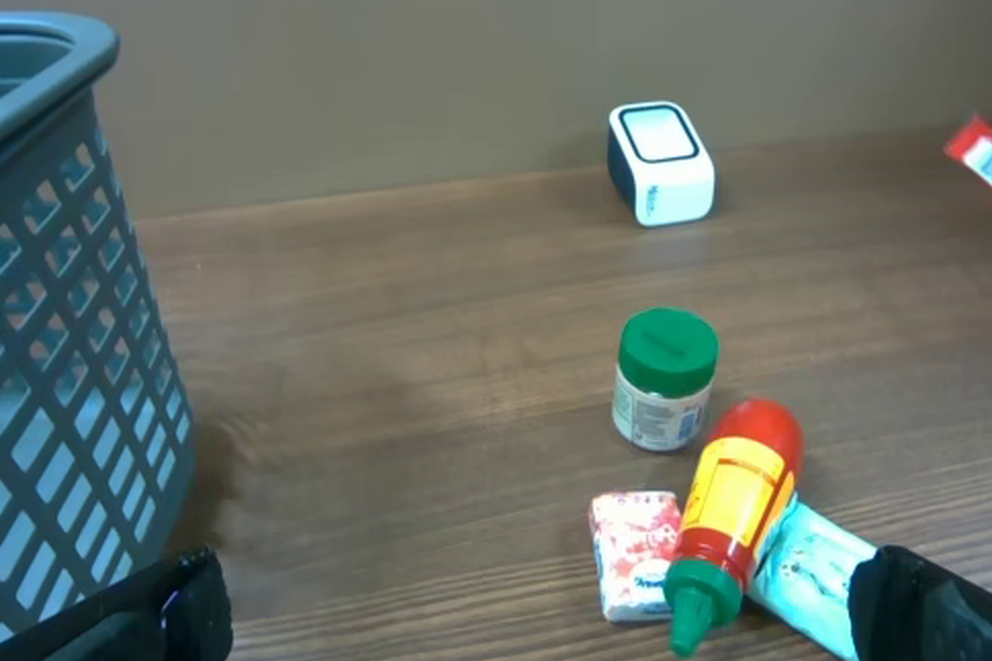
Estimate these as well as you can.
**Approach-axis distance from fingertips to the small pink box at x=633, y=516, please.
A: 25.3 cm
B: 43.7 cm**
A

**tcp to the green-lidded jar at x=667, y=353 along the approach axis, how far
A: 16.8 cm
B: 62.0 cm
C: 119.1 cm
D: 32.3 cm**
D

**Which way is the green-lidded jar at x=667, y=353, left or right of the gripper jaws?
A: left
B: right**
B

**If the gripper were to line up with the small pink box at x=633, y=516, would it shift left or right?
A: right
B: left**
A

